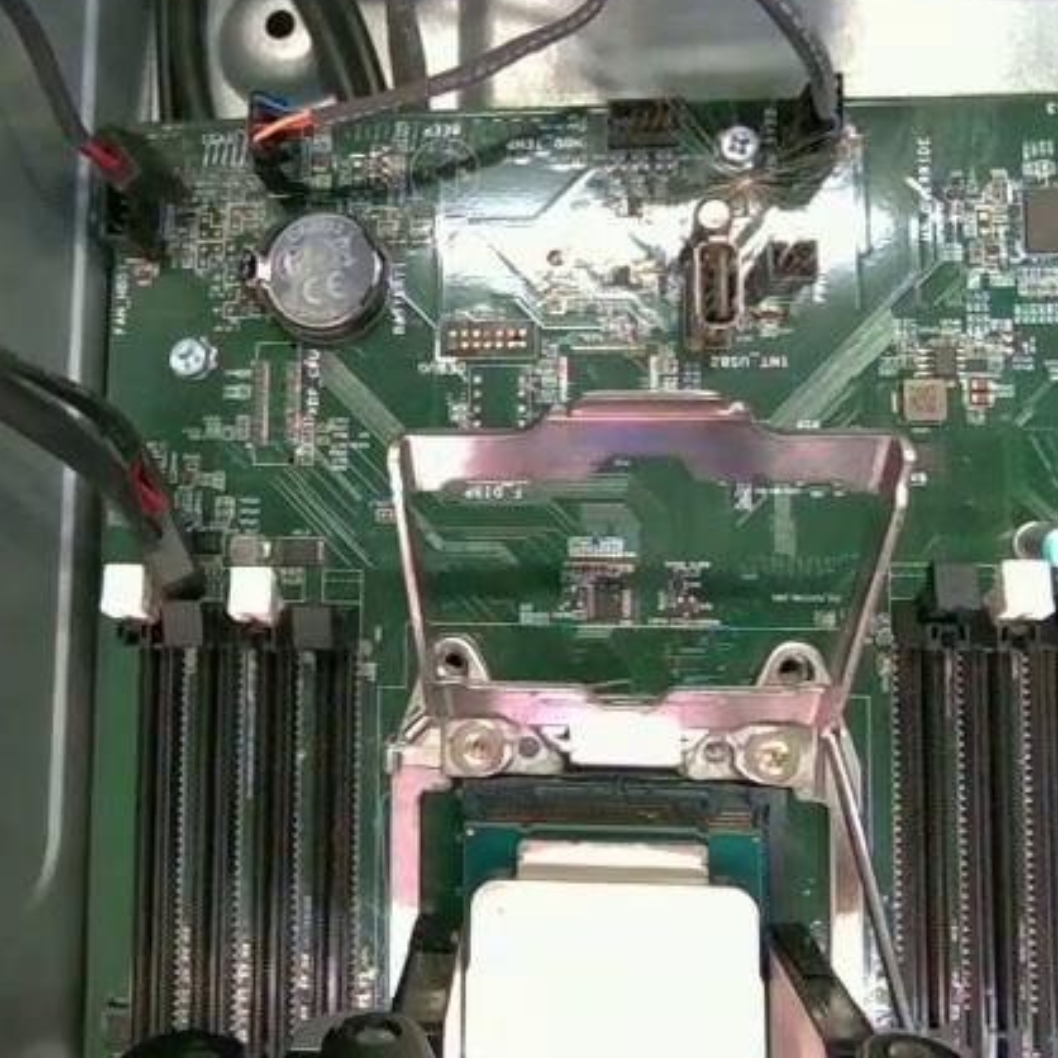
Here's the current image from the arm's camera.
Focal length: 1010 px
Imagine someone sliding the thin locking lever at pixel (864,859) over to the coin battery at pixel (327,274). Right or left, in the image?
Answer: Left
Would a 10 mm gap between the fingers be too small for the coin battery at pixel (327,274)? Return a boolean.
Answer: True
On screen, must the coin battery at pixel (327,274) move down or up to reach the thin locking lever at pixel (864,859)?
Answer: Down
